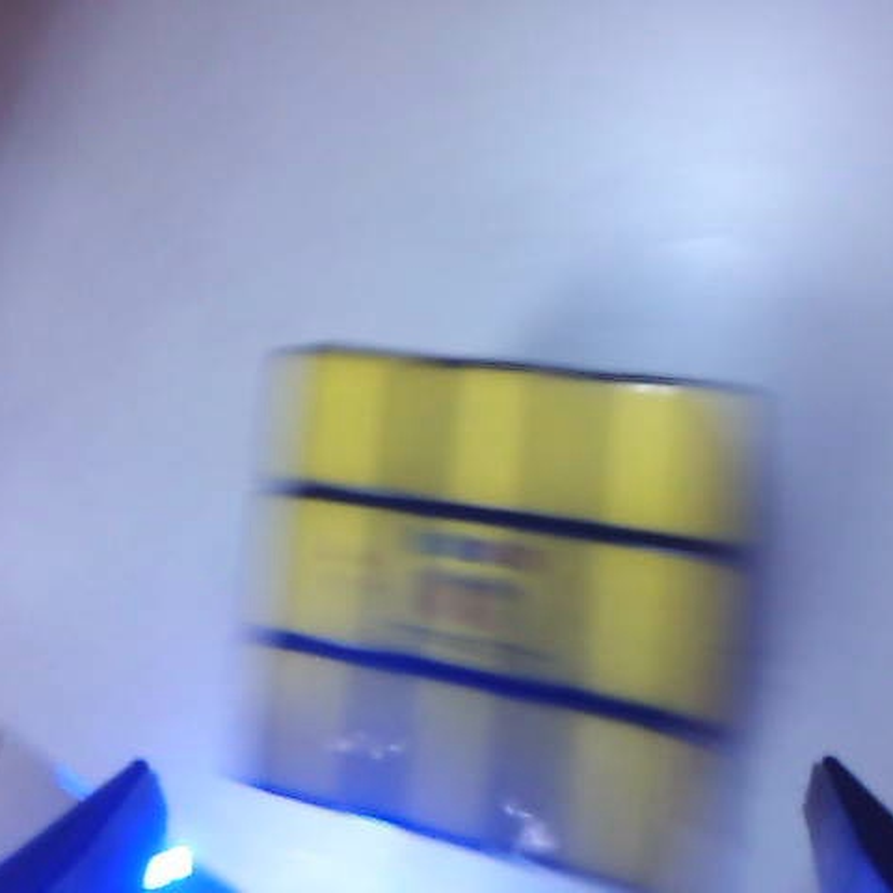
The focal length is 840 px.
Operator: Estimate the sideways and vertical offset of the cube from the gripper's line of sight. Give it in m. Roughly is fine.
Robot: 0.00 m to the right, 0.01 m up
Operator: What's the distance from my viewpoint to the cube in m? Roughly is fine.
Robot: 0.10 m
